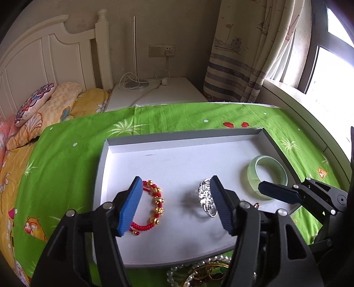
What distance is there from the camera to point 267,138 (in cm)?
22.8

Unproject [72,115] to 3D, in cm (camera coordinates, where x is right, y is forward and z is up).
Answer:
(-57.6, 57.8, 16.6)

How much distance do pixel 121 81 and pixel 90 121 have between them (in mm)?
667

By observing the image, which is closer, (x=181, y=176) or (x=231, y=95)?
(x=181, y=176)

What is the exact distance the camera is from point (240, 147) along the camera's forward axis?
9.33 inches

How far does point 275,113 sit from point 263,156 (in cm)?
29.3

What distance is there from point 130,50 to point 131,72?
16.3 centimetres

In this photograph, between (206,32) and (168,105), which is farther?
(206,32)

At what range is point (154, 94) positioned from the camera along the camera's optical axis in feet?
2.275

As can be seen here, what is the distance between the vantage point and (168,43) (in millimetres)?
731

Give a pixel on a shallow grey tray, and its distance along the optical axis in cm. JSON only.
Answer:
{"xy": [184, 135], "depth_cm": 21.7}

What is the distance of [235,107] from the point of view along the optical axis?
13.81 inches

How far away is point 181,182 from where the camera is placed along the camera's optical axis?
18.2 centimetres

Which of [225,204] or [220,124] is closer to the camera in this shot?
[225,204]

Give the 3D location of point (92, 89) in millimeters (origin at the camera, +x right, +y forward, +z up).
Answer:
(-569, 740, 378)

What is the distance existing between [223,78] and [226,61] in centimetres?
9.8

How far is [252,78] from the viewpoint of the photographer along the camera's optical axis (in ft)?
1.569

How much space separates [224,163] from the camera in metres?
0.209
